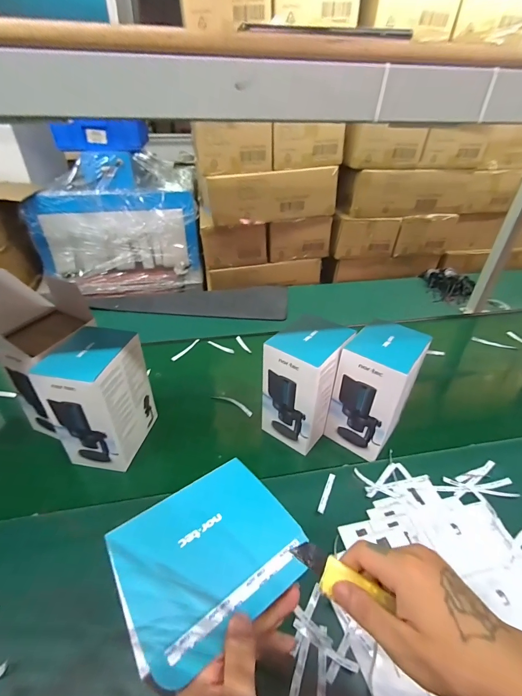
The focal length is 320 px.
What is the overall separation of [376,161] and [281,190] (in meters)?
0.34

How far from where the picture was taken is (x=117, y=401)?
55.7 cm

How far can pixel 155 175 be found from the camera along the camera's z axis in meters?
1.61

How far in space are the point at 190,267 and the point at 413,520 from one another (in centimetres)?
146.9

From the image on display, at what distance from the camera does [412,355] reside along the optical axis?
0.55 m

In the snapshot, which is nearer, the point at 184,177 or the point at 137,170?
the point at 137,170

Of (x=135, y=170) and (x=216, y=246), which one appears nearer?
(x=216, y=246)

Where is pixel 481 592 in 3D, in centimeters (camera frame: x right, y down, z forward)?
(31.0, 34.4, 45.4)

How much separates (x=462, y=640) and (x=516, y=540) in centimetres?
44.0

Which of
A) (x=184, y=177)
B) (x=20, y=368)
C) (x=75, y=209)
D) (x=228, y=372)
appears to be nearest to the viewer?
(x=20, y=368)

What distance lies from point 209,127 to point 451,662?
1.21 metres

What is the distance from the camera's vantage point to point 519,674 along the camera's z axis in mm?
201

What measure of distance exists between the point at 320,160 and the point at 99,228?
1.05 meters

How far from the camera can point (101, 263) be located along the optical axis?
159.9 centimetres

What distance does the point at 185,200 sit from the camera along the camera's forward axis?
1.51 m

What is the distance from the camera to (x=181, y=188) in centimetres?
156.7

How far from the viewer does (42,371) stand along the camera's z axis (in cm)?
51.1

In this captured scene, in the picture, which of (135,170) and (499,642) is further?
(135,170)

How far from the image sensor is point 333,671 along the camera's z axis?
0.39 meters

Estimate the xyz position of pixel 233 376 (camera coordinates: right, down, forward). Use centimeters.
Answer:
(-8.1, 8.1, 91.1)

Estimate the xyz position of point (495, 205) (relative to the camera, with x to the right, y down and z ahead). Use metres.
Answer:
(1.030, -0.629, 1.428)

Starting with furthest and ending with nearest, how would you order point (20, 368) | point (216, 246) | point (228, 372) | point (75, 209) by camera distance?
1. point (75, 209)
2. point (216, 246)
3. point (228, 372)
4. point (20, 368)

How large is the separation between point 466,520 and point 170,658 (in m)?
0.52
